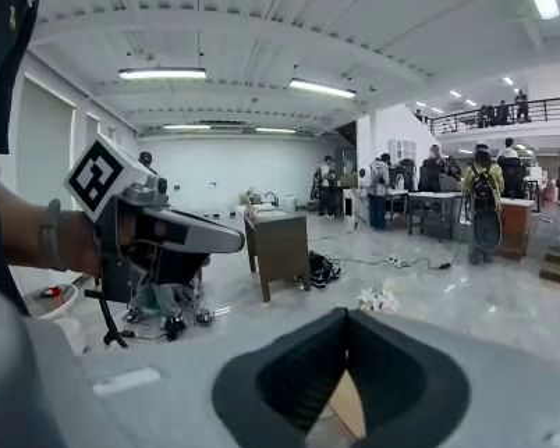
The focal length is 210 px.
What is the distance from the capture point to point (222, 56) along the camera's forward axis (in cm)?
254.4

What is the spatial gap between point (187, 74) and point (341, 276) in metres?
3.151

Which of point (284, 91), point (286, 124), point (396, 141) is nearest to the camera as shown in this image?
point (284, 91)

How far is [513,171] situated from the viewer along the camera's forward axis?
2006 millimetres

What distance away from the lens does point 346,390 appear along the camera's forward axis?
1.865 feet

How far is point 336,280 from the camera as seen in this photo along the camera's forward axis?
224.8 cm

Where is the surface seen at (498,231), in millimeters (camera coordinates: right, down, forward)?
(2318, 147, 1503)

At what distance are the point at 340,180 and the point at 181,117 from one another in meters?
4.203

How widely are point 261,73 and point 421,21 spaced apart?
2.520 m

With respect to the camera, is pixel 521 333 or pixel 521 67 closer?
pixel 521 333

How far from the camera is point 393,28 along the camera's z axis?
1599 mm

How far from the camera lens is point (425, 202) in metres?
3.151

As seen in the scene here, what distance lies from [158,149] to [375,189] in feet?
18.232

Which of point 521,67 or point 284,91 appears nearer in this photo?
point 521,67

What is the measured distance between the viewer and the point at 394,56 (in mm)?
2172

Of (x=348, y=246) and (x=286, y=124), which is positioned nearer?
(x=348, y=246)

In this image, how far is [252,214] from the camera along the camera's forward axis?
6.774 ft

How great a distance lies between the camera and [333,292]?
6.628 ft

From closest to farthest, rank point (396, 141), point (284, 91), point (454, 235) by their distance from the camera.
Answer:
point (454, 235) → point (284, 91) → point (396, 141)

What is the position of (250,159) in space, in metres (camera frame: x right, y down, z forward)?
(-0.871, -1.765, 5.807)

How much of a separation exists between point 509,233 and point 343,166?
13.903 feet

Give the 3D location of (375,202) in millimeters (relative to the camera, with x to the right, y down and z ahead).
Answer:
(1846, -413, 3799)

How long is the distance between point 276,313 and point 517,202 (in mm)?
3153
